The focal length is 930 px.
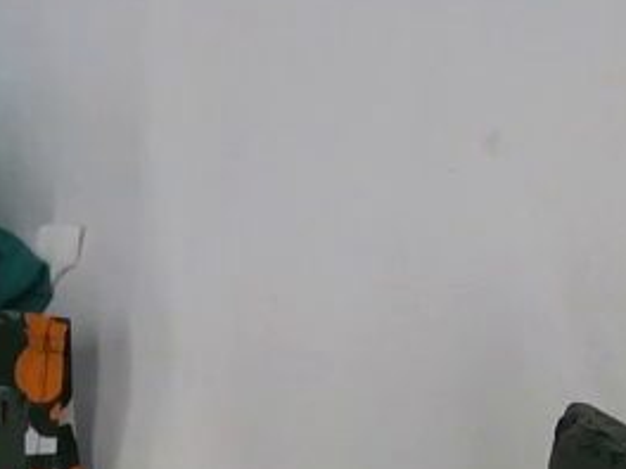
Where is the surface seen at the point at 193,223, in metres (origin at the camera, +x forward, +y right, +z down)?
(0.462, -0.060, -0.005)

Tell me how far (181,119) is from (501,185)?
0.594 ft

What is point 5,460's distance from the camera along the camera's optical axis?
0.136 m

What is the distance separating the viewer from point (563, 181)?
0.395m

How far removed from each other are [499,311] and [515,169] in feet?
0.218

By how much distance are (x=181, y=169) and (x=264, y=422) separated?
0.491 ft

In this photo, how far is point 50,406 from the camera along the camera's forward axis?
0.389 metres

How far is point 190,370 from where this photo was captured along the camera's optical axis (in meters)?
0.425

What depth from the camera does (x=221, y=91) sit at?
0.493 meters

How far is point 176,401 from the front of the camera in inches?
16.56

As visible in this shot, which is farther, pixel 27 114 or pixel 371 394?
pixel 27 114

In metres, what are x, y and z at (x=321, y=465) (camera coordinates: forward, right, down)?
(0.379, 0.003, 0.097)

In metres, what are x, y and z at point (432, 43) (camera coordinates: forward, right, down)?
(0.454, 0.057, -0.091)

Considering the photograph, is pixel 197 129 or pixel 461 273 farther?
pixel 197 129

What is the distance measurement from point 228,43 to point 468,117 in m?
0.149

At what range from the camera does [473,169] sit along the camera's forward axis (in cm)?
41.5

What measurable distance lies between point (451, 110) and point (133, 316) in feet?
0.594

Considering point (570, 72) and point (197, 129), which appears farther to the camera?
point (197, 129)

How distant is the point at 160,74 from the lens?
1.699 ft

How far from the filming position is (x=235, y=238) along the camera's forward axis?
17.65 inches

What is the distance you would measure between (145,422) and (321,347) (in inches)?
3.58
